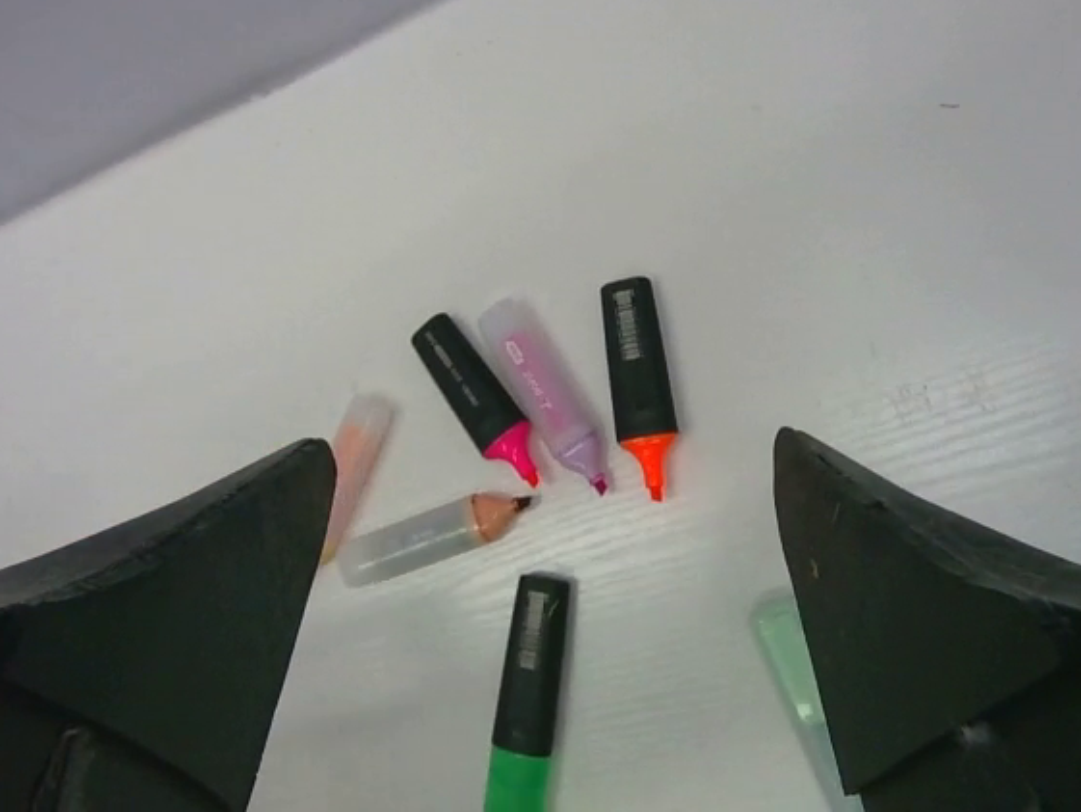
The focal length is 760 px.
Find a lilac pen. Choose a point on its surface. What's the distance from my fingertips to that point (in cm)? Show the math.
Where the fingertips would meet: pixel (550, 452), depth ≈ 14.9 cm
Lilac pen: pixel (521, 348), depth ≈ 34.5 cm
Forward = object depth − fingertip depth = 34.5 − 14.9 = 19.6 cm
Right of the fingertips ≈ -2.0 cm
Down from the fingertips ≈ -2.2 cm
Total distance = √(forward² + right² + down²) = √(19.6² + (-2.0)² + (-2.2)²) = 19.8 cm
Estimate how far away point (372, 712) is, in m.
0.350
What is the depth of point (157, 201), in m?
0.436
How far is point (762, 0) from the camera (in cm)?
34.6
